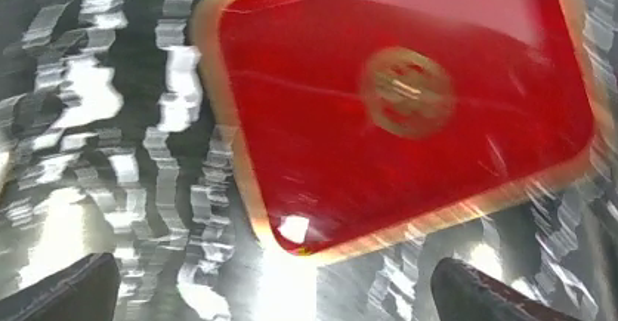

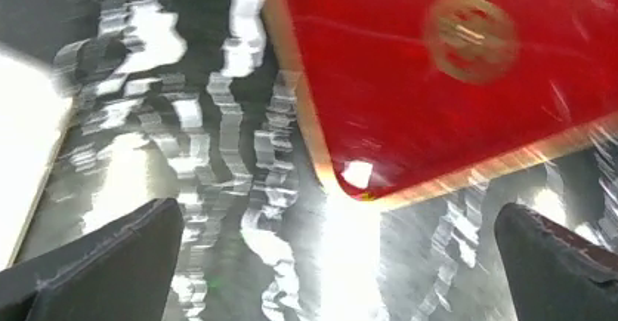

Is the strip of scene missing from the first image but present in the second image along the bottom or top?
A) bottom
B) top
A
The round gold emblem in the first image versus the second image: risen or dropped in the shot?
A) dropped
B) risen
A
